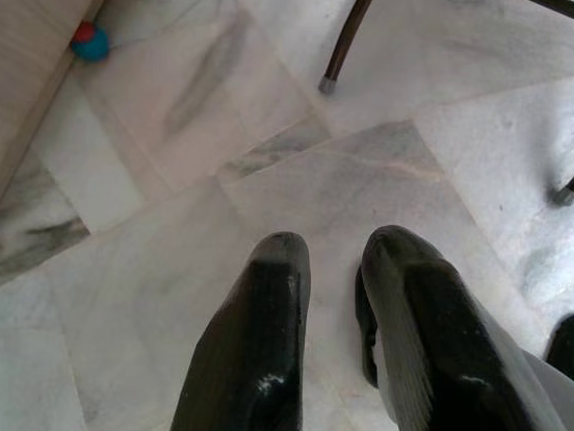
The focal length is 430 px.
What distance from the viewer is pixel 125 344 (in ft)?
2.335

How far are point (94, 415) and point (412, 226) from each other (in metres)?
0.602

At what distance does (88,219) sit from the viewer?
744 millimetres

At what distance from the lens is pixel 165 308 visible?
2.326ft

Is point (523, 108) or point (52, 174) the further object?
point (52, 174)

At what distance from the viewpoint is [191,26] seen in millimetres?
763

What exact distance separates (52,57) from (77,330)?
44.2 centimetres

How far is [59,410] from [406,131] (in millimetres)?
731

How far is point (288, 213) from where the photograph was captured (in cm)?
69.3

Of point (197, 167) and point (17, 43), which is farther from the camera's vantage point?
point (197, 167)

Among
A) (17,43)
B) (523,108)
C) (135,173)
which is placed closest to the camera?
(17,43)

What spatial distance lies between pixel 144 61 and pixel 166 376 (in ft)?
1.788

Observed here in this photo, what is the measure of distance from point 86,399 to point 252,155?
0.485 m

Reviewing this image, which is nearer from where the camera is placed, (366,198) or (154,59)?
(366,198)

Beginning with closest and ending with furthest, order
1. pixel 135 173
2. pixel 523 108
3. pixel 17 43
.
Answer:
pixel 17 43
pixel 523 108
pixel 135 173

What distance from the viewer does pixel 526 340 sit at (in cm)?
62.3

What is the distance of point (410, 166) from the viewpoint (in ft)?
2.216

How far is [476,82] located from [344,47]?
0.754ft

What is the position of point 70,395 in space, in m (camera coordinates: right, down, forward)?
(-0.358, 0.297, 0.714)

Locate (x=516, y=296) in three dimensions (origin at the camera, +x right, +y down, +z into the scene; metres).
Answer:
(0.353, 0.124, 0.633)

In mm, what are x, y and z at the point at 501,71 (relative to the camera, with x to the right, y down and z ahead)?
(353, -237, 677)

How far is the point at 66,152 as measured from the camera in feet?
2.516

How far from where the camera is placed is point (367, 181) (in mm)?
681
